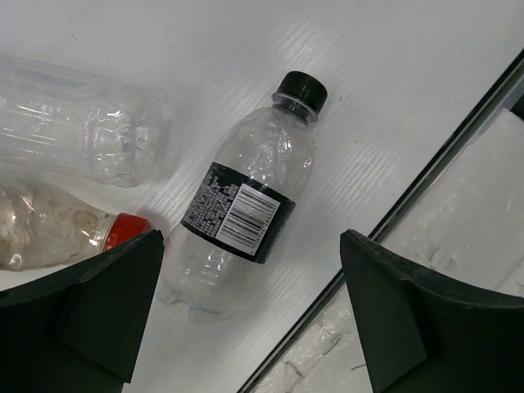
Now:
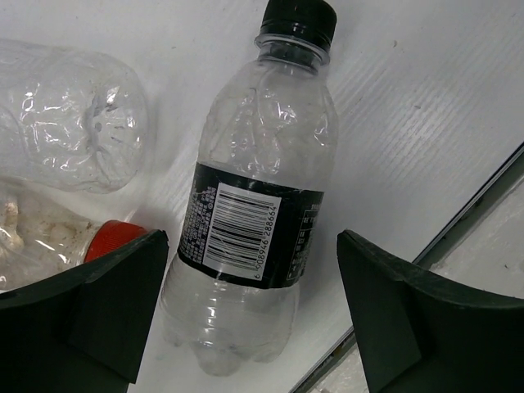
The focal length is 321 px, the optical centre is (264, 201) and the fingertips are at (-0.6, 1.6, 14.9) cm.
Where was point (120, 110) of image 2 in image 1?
[147, 126]
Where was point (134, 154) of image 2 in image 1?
[149, 160]
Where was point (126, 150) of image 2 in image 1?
[145, 157]
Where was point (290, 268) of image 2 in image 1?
[268, 251]
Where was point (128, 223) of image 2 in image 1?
[137, 217]
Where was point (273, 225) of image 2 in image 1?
[271, 219]
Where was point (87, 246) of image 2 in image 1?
[108, 229]
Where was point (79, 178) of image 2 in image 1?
[117, 171]
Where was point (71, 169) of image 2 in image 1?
[114, 163]
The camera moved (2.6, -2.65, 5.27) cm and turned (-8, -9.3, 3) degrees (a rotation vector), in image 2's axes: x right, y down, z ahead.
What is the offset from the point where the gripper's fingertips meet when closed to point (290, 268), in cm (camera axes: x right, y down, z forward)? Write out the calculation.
Same point in image 1: (268, 251)
Lens distortion: small
With the camera's turn undone = (268, 251) rotated by (8, 9.3, -3) degrees = (322, 204)
Parallax in y = 204 − 268 = -64 px
Pixels from centre = 204 − 201 = 3 px
Depth = (focal length × move down − pixels from centre × move ahead) ÷ parallax = (321 × (-2.65) − 3 × 5.27) ÷ (-64) = (-850.65 − 15.81) ÷ (-64) = -866.46 ÷ (-64) = 13.5 cm
Right of the camera = (x − centre x) × depth ÷ focal length = (290 − 264) × 13.5 ÷ 321 = 1.1 cm
Down from the camera = (y − centre y) × depth ÷ focal length = (268 − 201) × 13.5 ÷ 321 = 2.8 cm
From the fingertips = (right, down, depth) − fingertips = (1.1, 2.8, 13.5) − (-0.6, 1.6, 14.9) = (1.7, 1.2, -1.4) cm
Between the fingers? yes
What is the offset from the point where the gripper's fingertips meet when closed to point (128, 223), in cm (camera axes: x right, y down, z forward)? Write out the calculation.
Same point in image 1: (137, 217)
Lens distortion: small
With the camera's turn undone = (137, 217) rotated by (8, 9.3, -3) degrees = (194, 177)
Parallax in x = 194 − 128 = 66 px
Pixels from centre = 194 − 264 = -70 px
Depth = (focal length × move right − pixels from centre × move ahead) ÷ parallax = (321 × 2.6 − (-70) × 5.27) ÷ 66 = (834.6 − (-368.9)) ÷ 66 = 1203.5 ÷ 66 = 18.2 cm
Right of the camera = (x − centre x) × depth ÷ focal length = (128 − 264) × 18.2 ÷ 321 = -7.7 cm
Down from the camera = (y − centre y) × depth ÷ focal length = (223 − 201) × 18.2 ÷ 321 = 1.2 cm
From the fingertips = (right, down, depth) − fingertips = (-7.7, 1.2, 18.2) − (-0.6, 1.6, 14.9) = (-7.1, -0.4, 3.3) cm
Between the fingers? no
